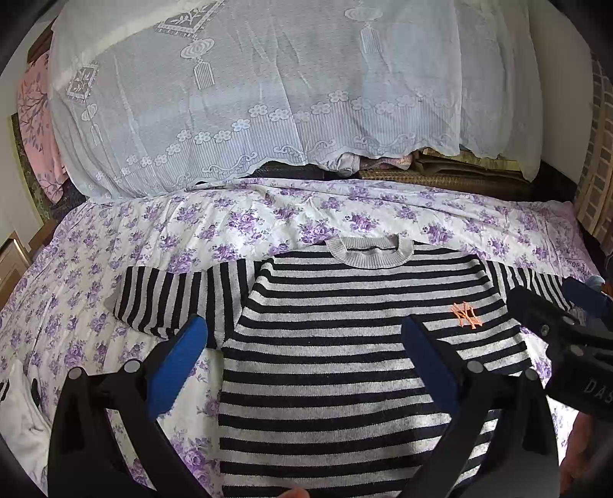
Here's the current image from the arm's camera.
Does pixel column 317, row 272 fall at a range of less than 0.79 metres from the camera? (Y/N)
Y
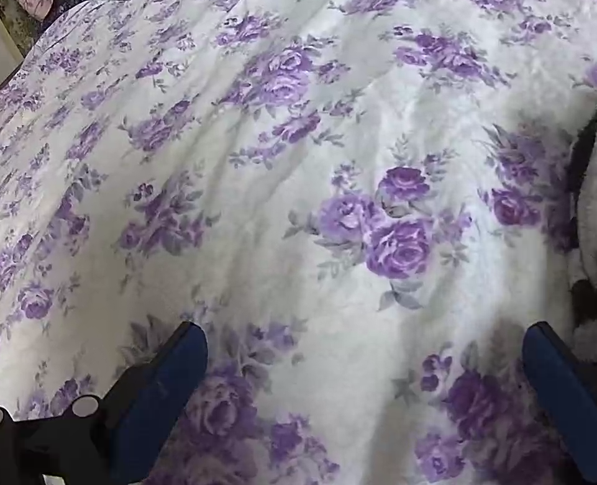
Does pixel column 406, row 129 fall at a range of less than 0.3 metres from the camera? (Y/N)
Y
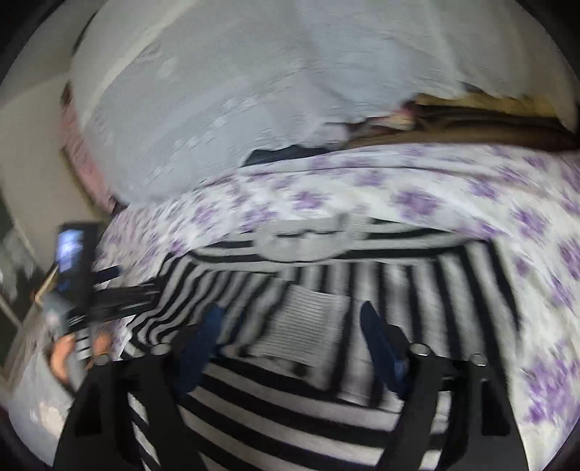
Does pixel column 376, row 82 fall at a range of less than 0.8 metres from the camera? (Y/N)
Y
